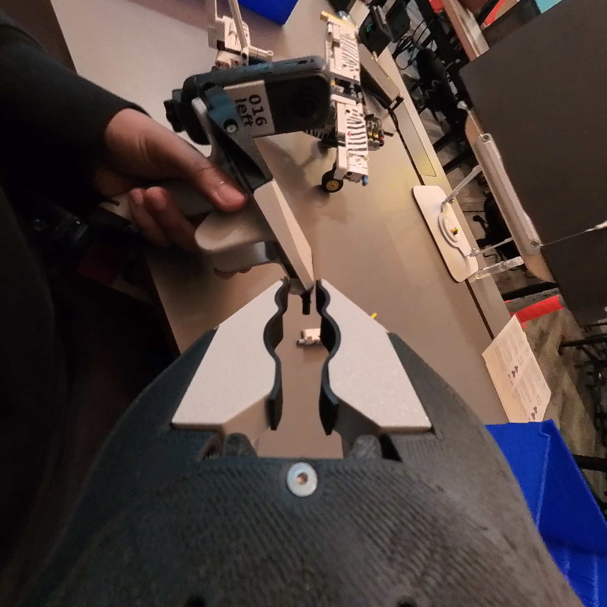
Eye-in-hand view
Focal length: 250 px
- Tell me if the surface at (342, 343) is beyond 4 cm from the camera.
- Yes.
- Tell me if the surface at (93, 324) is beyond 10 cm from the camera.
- Yes.
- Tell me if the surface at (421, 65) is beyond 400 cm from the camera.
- No.
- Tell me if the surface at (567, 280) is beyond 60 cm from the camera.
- No.
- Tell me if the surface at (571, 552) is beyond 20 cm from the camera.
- Yes.
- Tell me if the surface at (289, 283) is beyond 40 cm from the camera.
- No.
